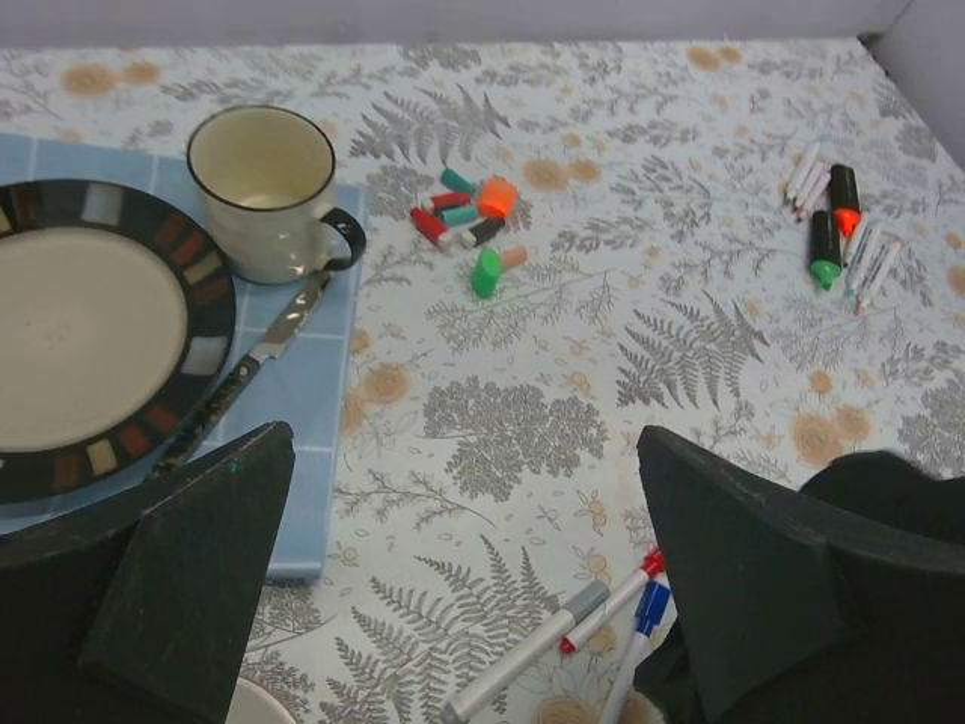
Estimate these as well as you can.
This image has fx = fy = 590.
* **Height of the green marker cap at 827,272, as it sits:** 1.6cm
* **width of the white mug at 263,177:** 8.3cm
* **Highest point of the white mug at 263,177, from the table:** 8.8cm
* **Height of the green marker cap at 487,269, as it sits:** 3.0cm
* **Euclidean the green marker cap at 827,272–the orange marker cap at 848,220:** 8.1cm
